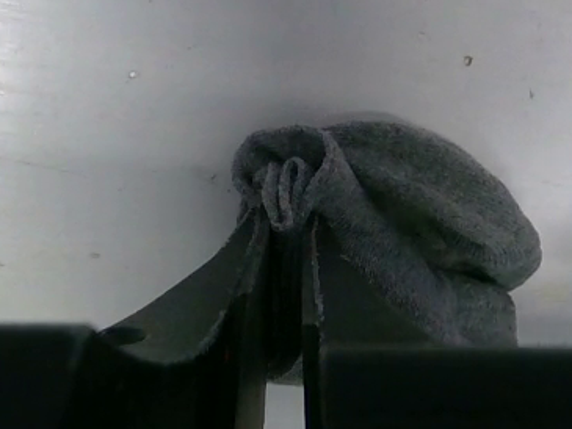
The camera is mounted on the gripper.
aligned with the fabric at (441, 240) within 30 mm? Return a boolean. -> false
